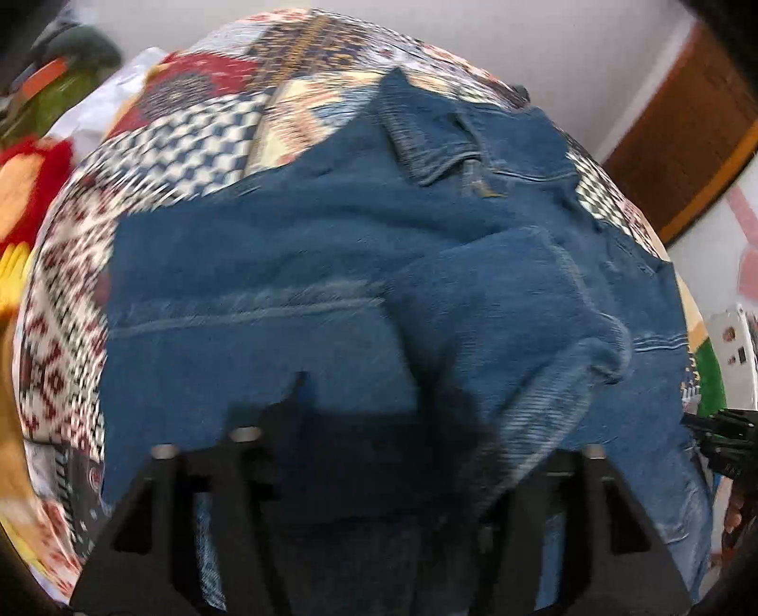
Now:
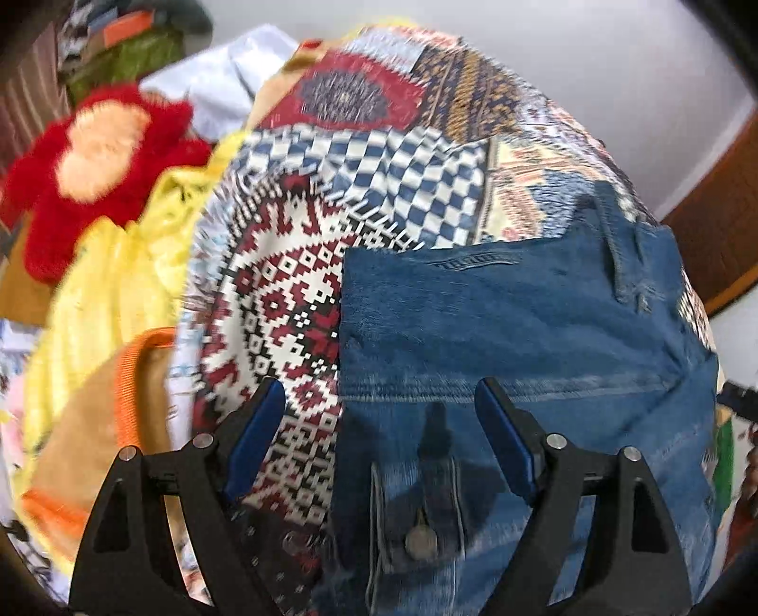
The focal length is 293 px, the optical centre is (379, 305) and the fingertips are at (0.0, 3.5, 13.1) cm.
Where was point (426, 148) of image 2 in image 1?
[208, 113]
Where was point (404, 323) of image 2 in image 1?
[137, 268]
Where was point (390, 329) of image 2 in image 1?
[127, 274]
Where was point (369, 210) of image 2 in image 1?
[139, 182]
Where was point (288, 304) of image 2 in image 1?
[83, 272]
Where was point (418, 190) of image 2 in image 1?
[192, 151]
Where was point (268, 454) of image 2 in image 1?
[79, 399]
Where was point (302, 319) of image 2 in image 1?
[92, 280]
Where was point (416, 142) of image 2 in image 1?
[197, 112]
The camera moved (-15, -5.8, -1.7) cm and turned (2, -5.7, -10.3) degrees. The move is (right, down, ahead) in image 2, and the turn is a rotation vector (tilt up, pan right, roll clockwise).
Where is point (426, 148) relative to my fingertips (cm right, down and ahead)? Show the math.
Match in image 1: (208, 113)
Lens distortion: too large to triangulate
Depth by eye ≈ 23.2 cm
Right of the camera ≈ 4.3 cm
Down from the camera ≈ -14.0 cm
From the fingertips = (right, down, depth) − fingertips = (4.3, -14.0, 23.2) − (0.0, 3.5, 13.1) = (4.3, -17.5, 10.1) cm
Is that point where the fingertips would close? no
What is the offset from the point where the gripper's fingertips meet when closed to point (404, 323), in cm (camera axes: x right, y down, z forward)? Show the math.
Match in image 1: (137, 268)
Lens distortion: too large to triangulate
Depth by eye ≈ 17.0 cm
Right of the camera = (x − centre x) × depth / focal length = (404 − 379) × 17.0 / 293 = 1.5 cm
Down from the camera = (y − centre y) × depth / focal length = (323 − 305) × 17.0 / 293 = 1.0 cm
From the fingertips = (right, down, depth) − fingertips = (1.5, 1.0, 17.0) − (0.0, 3.5, 13.1) = (1.5, -2.5, 3.9) cm
Is that point where the fingertips would close? no
